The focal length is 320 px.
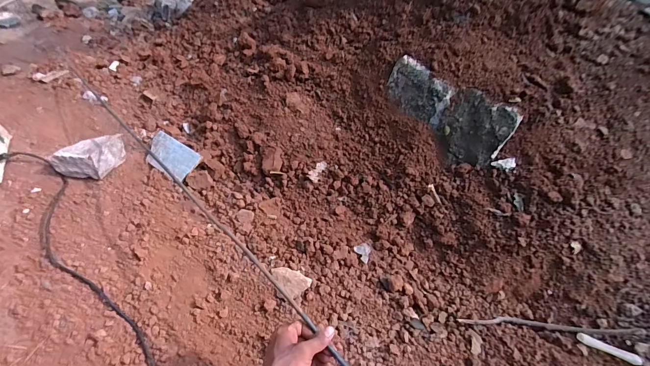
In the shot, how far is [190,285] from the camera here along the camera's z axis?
712mm

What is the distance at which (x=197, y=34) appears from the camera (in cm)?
125.4

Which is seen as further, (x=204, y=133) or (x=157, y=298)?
(x=204, y=133)

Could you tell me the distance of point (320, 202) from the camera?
86.5 cm

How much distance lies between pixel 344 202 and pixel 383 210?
108mm

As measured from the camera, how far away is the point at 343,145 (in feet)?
3.028

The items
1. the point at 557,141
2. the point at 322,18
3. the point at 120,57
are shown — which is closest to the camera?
the point at 557,141

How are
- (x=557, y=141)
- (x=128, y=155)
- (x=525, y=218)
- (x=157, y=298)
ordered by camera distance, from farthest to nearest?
(x=128, y=155), (x=557, y=141), (x=525, y=218), (x=157, y=298)

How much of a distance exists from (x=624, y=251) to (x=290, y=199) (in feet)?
2.557

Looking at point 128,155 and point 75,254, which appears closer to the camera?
point 75,254

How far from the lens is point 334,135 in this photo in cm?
92.4

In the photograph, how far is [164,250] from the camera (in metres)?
0.759

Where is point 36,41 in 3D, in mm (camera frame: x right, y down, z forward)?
(-1191, -582, 1321)

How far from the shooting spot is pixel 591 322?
2.166ft

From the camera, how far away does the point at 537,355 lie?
0.620 m

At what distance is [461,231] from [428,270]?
0.408 feet

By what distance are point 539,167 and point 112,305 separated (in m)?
1.044

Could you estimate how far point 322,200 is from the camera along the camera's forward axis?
867mm

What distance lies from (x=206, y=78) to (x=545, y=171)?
41.77 inches

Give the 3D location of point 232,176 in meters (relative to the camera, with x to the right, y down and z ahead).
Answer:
(-0.262, -0.019, 0.902)

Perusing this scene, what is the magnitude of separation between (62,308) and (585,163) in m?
1.260

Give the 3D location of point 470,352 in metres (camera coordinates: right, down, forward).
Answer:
(0.288, 0.337, 0.635)

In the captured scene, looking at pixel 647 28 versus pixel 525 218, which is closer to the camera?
pixel 525 218
